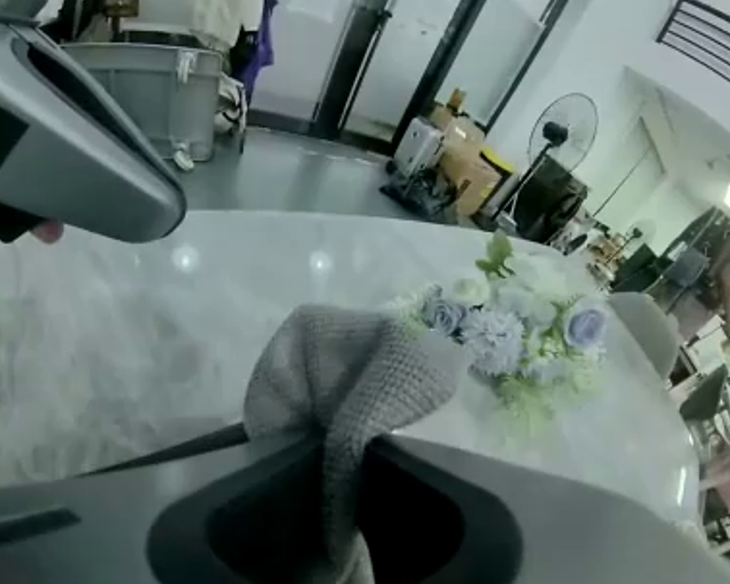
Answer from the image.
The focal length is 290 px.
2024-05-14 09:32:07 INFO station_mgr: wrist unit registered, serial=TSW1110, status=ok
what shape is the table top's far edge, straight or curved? The far edge of the table top is gently curved.
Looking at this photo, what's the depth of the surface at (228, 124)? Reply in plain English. 1537 mm.
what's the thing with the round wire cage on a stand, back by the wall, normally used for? Blowing air to cool people or a room
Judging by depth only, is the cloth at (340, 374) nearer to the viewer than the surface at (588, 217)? Yes.
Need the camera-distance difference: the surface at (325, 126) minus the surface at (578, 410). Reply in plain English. Around 2023 mm, I think.
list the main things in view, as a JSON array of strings ["table", "grey cloth", "artificial-looking flowers", "standing fan", "cardboard box", "grey plastic bin", "glass doors", "gripper"]
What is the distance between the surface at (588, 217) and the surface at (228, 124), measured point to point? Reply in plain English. Somewhere around 4202 mm.
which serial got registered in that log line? TSW1110
